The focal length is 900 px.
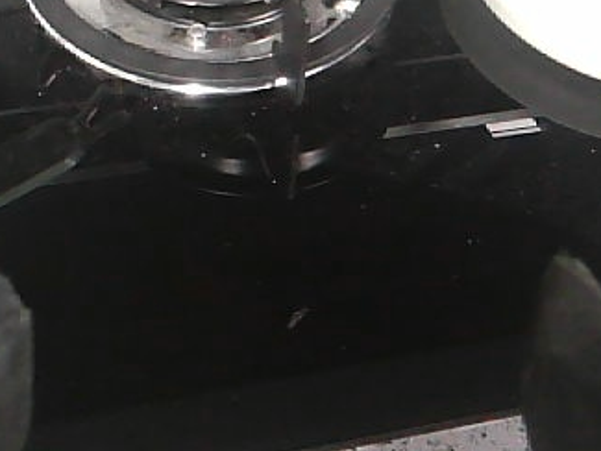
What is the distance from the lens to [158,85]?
0.373 metres

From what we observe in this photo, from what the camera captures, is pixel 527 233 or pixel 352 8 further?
pixel 352 8

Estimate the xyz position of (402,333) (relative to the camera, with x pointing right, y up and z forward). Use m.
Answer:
(0.036, -0.038, 0.323)

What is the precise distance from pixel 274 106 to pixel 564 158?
0.398ft

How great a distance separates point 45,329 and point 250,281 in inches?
2.85

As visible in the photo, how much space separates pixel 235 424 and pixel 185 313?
44mm

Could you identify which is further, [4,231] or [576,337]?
[4,231]

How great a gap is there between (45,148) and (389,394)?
164 millimetres

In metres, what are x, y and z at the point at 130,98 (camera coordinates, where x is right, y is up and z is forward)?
(-0.071, 0.053, 0.374)

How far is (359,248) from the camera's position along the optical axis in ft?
1.118

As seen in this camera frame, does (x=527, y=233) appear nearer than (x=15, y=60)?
Yes

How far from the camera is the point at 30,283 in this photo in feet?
1.068

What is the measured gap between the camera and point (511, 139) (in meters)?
0.374

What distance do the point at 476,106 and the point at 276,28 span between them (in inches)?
3.64

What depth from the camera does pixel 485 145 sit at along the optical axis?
14.64 inches

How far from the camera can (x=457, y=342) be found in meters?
0.322

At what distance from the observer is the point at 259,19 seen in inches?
15.28

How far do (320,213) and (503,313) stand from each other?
0.077 m

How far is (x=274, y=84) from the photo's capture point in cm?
37.7

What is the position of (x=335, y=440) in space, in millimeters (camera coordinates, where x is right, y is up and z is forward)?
(11, -69, 301)

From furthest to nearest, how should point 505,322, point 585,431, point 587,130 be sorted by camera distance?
1. point 587,130
2. point 505,322
3. point 585,431

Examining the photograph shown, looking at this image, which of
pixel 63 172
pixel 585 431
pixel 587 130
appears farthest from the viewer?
pixel 587 130

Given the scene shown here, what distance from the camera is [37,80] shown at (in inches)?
14.89
